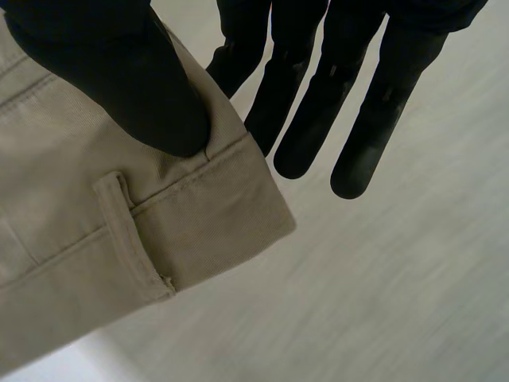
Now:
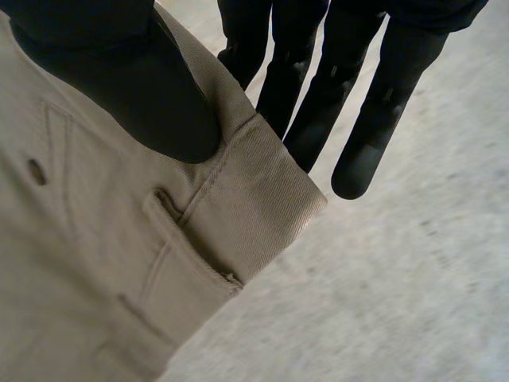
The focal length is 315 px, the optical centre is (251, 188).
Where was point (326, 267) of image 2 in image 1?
[419, 183]
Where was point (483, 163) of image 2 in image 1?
out of view
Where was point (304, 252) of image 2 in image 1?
[394, 169]
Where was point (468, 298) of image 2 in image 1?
out of view
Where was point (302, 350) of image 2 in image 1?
[399, 265]
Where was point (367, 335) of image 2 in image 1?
[467, 248]
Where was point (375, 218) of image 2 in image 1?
[473, 127]
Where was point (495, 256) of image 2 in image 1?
out of view
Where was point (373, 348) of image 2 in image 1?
[475, 260]
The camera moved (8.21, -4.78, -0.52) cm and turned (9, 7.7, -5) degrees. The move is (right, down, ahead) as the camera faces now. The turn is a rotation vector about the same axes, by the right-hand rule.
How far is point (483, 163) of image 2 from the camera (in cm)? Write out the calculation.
Same point in image 1: out of view, so can't triangulate
Estimated depth: about 69.9 cm
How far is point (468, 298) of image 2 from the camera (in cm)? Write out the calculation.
Same point in image 1: out of view, so can't triangulate
Estimated depth: about 62.4 cm
